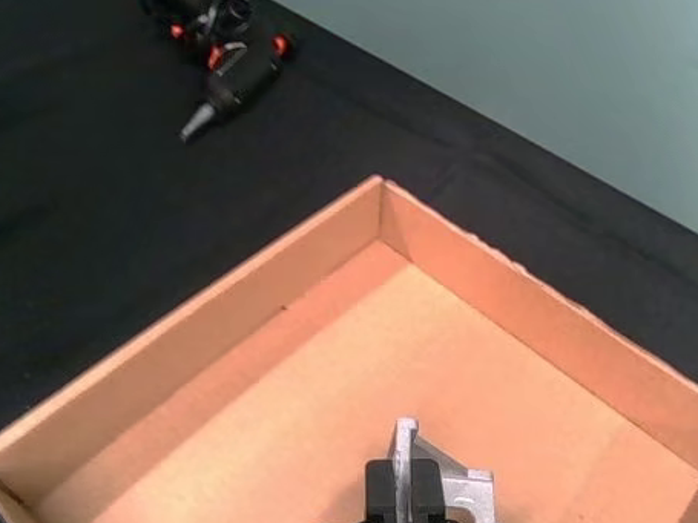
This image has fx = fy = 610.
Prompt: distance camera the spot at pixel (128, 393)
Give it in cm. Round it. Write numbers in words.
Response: Twenty-three centimetres.

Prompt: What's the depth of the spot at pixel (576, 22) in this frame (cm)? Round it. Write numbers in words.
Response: Fifty-nine centimetres.

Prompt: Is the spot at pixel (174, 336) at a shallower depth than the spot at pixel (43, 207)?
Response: Yes.

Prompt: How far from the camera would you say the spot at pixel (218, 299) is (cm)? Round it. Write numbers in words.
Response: Twenty-five centimetres.

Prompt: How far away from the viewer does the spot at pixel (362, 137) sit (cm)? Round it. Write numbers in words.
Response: Thirty-seven centimetres.

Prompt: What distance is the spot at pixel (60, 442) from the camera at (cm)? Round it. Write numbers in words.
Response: Twenty-two centimetres.

